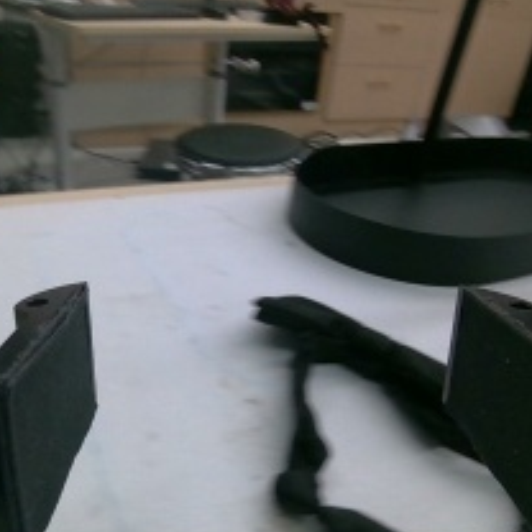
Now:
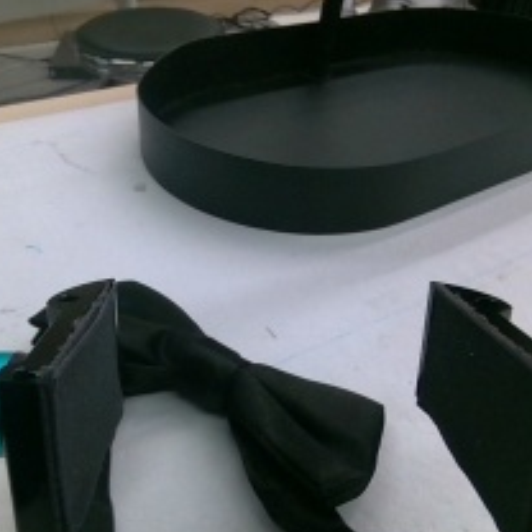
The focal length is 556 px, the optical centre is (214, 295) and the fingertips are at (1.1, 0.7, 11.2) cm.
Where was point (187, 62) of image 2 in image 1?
[327, 161]
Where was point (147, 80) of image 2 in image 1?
[301, 168]
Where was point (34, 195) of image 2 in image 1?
[215, 241]
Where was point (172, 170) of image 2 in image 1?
[320, 230]
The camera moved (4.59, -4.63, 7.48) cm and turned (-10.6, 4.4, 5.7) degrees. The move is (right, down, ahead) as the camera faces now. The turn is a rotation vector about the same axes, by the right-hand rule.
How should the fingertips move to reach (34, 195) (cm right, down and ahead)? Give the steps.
Match in image 1: (215, 241)
Lens distortion: small
Corrected for the turn = (215, 241) rotated by (10.6, -4.4, -5.7) degrees = (161, 136)
Parallax in x = 161 - 34 = 127 px
Pixels from centre = 161 - 214 = -53 px
Depth = (focal length * move right - pixels from centre * move ahead) / parallax = (556 * 4.59 - (-53) * 7.48) / 127 = (2552.04 - (-396.44)) / 127 = 2948.48 / 127 = 23.2 cm
Right of the camera = (x - centre x) * depth / focal length = (34 - 214) * 23.2 / 556 = -7.5 cm
Down from the camera = (y - centre y) * depth / focal length = (195 - 295) * 23.2 / 556 = -4.2 cm
From the fingertips = (right, down, depth) - fingertips = (-7.5, -4.2, 23.2) - (1.1, 0.7, 11.2) = (-8.6, -4.9, 12.0) cm
Between the fingers? no
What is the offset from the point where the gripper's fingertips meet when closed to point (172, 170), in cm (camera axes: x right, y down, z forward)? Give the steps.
Match in image 1: (320, 230)
Lens distortion: small
Corrected for the turn = (320, 230) rotated by (10.6, -4.4, -5.7) degrees = (267, 115)
Parallax in x = 267 - 172 = 95 px
Pixels from centre = 267 - 214 = 53 px
Depth = (focal length * move right - pixels from centre * move ahead) / parallax = (556 * 4.59 - 53 * 7.48) / 95 = (2552.04 - 396.44) / 95 = 2155.6 / 95 = 22.7 cm
Right of the camera = (x - centre x) * depth / focal length = (172 - 214) * 22.7 / 556 = -1.7 cm
Down from the camera = (y - centre y) * depth / focal length = (170 - 295) * 22.7 / 556 = -5.1 cm
From the fingertips = (right, down, depth) - fingertips = (-1.7, -5.1, 22.7) - (1.1, 0.7, 11.2) = (-2.8, -5.8, 11.5) cm
Between the fingers? no
